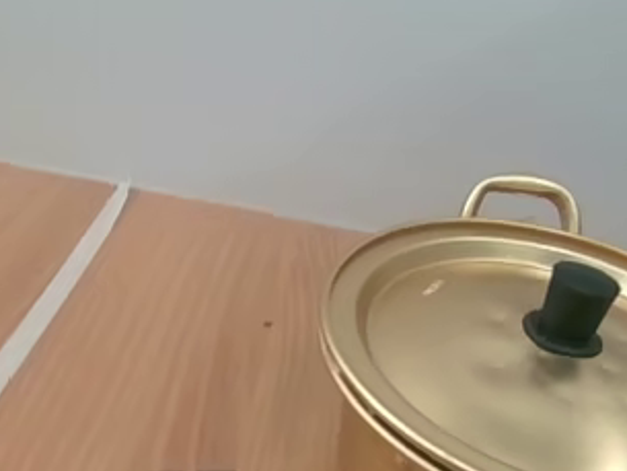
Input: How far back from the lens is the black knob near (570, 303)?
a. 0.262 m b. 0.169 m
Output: a
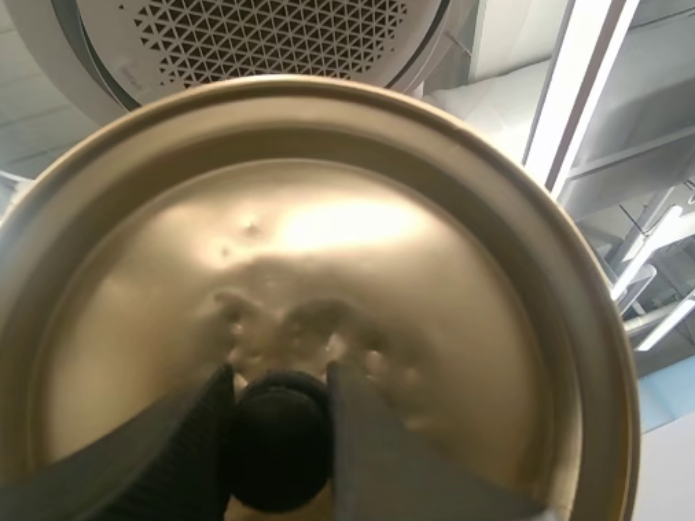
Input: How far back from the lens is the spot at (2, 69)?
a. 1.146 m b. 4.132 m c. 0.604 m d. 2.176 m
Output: d
